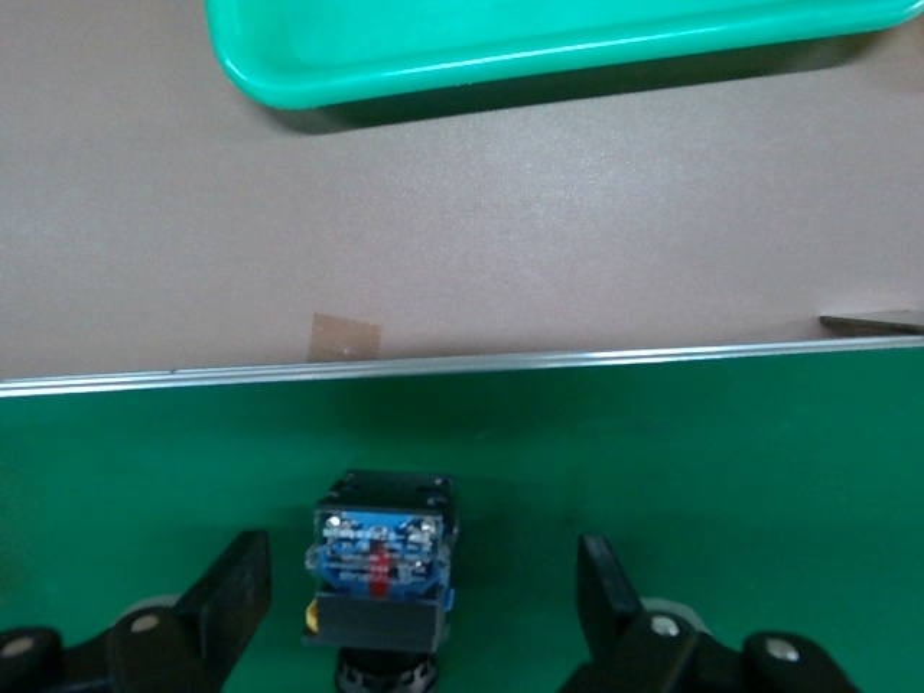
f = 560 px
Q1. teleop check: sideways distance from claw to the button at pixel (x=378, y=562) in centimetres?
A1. left: 1.1 cm

